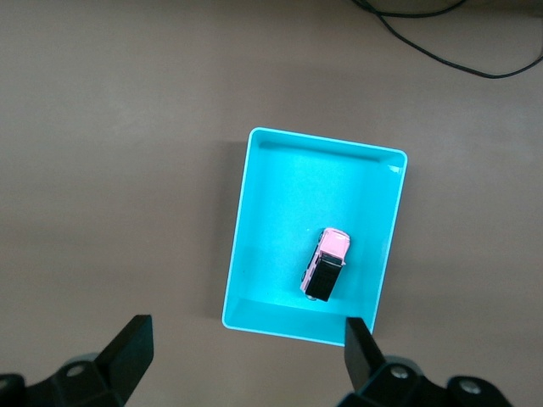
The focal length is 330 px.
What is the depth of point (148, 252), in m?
0.617
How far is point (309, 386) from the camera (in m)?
0.638
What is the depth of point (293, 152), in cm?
59.4
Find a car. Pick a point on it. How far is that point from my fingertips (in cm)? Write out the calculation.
Where the fingertips would meet: pixel (251, 324), depth ≈ 16.4 cm
Car: pixel (321, 275), depth ≈ 56.1 cm
Forward = object depth − fingertip depth = 56.1 − 16.4 = 39.7 cm
Right of the fingertips ≈ 9.2 cm
Down from the fingertips ≈ 6.0 cm
Straight-line distance = √(forward² + right² + down²) = √(39.7² + 9.2² + 6.0²) = 41.2 cm
